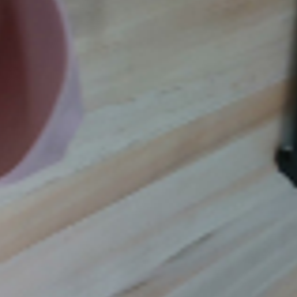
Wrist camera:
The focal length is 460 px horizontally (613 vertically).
(1) What's the depth to pixel (35,283) (mm)?
Solution: 385
(2) What depth does the camera see pixel (28,264) at (mm)?
Solution: 374
(3) between pixel (1,28) and pixel (1,197) which is further from camera
Solution: pixel (1,197)
